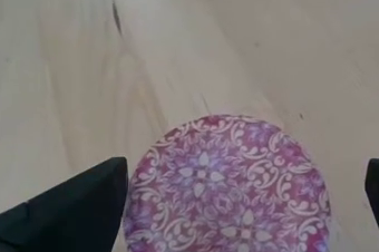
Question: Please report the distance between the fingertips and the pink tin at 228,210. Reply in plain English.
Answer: From the end effector fingertips to the pink tin at 228,210 it is 13 millimetres.

